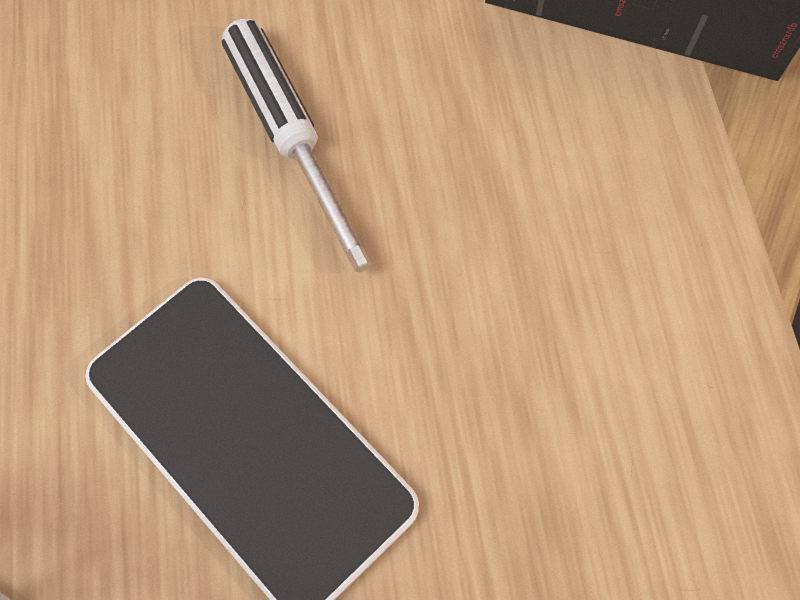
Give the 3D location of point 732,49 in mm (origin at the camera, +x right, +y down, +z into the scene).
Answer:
(166, -125, 449)

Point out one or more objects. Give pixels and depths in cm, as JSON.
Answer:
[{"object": "phone", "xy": [252, 445], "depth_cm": 38.2}]

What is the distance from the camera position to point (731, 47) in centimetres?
44.8

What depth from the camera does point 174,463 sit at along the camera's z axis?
0.38m

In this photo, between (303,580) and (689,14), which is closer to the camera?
(303,580)

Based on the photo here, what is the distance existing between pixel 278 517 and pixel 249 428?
0.04m

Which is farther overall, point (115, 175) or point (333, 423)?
point (115, 175)

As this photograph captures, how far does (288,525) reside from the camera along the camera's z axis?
37.0cm

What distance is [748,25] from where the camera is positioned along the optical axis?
1.415ft

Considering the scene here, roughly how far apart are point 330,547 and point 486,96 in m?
0.23

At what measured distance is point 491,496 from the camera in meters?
0.38

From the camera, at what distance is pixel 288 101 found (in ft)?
1.42

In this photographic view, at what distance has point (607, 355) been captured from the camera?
1.329 ft

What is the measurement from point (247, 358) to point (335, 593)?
10.7cm

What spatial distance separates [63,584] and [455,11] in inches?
13.22

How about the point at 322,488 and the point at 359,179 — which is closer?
the point at 322,488

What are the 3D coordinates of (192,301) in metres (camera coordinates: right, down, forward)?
(-0.094, 0.001, 0.407)

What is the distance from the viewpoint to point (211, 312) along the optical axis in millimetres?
405
